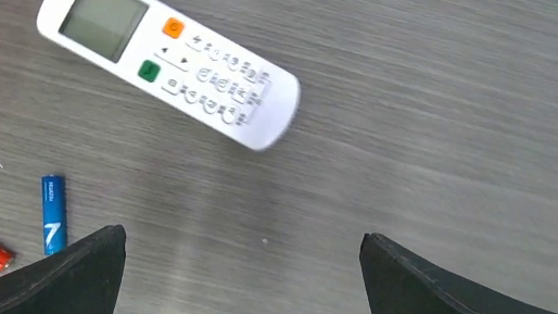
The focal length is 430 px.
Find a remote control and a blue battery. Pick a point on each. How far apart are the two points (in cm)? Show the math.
Remote control: at (99, 17), depth ≈ 22.2 cm
Blue battery: at (53, 184), depth ≈ 22.8 cm
Gap in the image plane ≈ 9.1 cm
Depth gap = 22.8 - 22.2 = 0.6 cm
Distance = sqrt(gap in the image plane^2 + depth gap^2) = sqrt(9.1^2 + 0.6^2) = 9.1 cm
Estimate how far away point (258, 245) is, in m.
0.24
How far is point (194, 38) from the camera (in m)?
0.22
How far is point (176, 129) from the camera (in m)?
0.24
